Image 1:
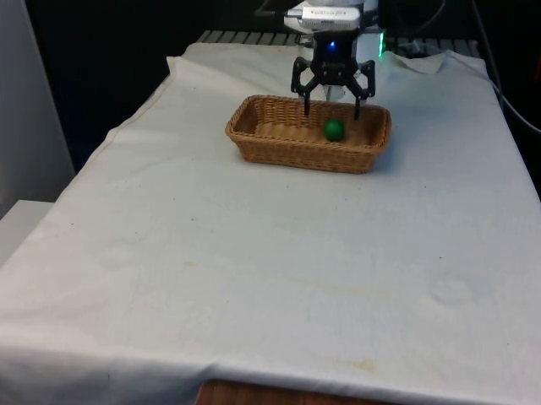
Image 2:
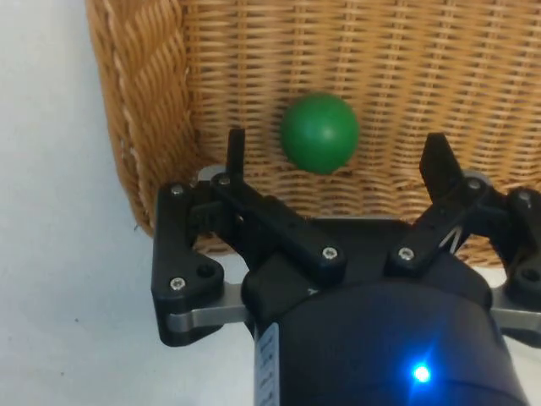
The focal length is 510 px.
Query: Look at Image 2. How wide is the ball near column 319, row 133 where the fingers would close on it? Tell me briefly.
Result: The estimated width of the ball near column 319, row 133 is 43 millimetres.
